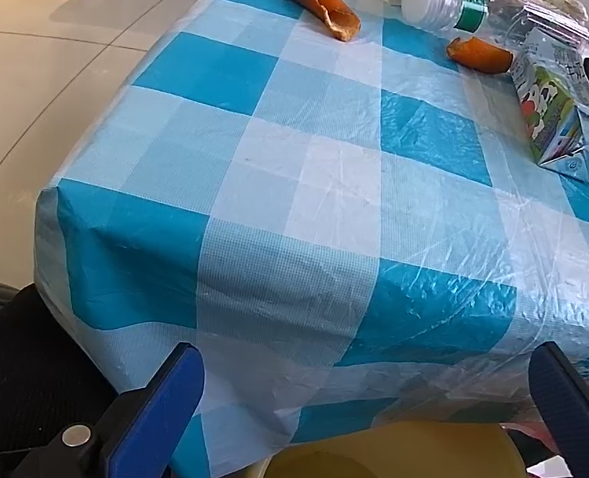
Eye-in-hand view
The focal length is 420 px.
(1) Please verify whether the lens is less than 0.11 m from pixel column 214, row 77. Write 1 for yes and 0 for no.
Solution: 0
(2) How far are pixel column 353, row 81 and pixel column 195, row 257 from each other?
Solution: 0.122 m.
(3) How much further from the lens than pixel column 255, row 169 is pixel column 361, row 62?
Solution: 0.068 m.
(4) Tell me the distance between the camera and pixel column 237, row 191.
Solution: 0.133 m.
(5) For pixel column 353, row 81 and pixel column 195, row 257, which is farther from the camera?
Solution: Pixel column 353, row 81.
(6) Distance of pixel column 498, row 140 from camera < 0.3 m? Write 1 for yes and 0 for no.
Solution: 1
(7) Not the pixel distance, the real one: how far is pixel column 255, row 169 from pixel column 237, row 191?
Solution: 0.012 m.
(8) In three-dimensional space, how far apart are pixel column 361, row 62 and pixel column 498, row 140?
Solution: 0.083 m.
